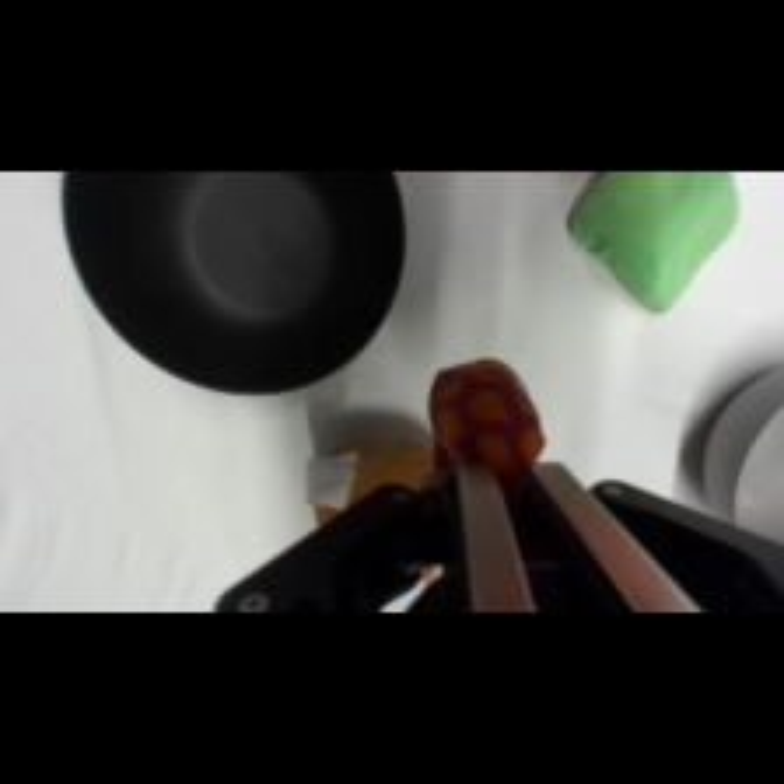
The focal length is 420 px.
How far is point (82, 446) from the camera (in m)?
0.31
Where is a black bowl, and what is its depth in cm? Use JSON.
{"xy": [225, 281], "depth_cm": 28.7}
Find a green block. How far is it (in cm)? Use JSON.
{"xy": [656, 229], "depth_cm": 26.4}
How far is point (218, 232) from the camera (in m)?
0.28
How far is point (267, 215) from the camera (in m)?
0.28
